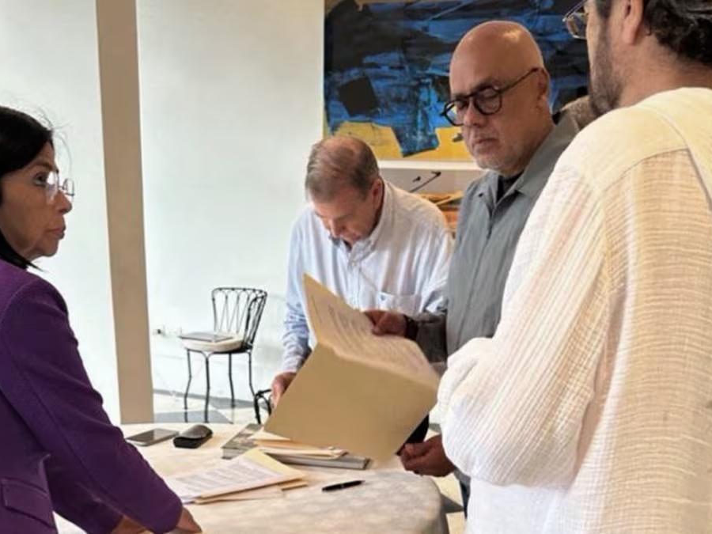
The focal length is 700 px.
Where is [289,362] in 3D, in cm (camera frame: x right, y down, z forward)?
(-19, 27, 198)

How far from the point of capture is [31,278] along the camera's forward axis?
90 centimetres

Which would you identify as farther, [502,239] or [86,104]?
[86,104]

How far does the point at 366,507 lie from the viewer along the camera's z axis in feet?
4.15

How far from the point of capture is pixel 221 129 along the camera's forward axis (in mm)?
4551

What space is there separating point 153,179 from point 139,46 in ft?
2.88

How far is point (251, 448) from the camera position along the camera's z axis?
153 cm

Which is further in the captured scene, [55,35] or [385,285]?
[55,35]

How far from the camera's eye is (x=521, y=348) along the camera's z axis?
0.65 meters

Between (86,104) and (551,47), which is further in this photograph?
(551,47)

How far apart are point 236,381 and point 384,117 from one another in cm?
203

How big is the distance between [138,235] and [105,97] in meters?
0.54

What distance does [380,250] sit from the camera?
7.02ft

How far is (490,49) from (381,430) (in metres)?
0.77

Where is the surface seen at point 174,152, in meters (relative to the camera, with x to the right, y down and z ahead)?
(-1.21, -0.77, 4.70)

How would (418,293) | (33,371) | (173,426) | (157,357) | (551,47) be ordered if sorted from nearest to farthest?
1. (33,371)
2. (173,426)
3. (418,293)
4. (551,47)
5. (157,357)

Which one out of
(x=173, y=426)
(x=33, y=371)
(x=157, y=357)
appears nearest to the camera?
(x=33, y=371)

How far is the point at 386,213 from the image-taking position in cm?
215

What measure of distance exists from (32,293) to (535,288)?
619 mm

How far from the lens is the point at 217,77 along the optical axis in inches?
177

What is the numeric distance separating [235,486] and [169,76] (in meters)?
3.82

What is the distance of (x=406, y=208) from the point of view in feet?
7.12

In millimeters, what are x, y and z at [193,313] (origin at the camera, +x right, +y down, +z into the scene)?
(-1116, 321, 4822)
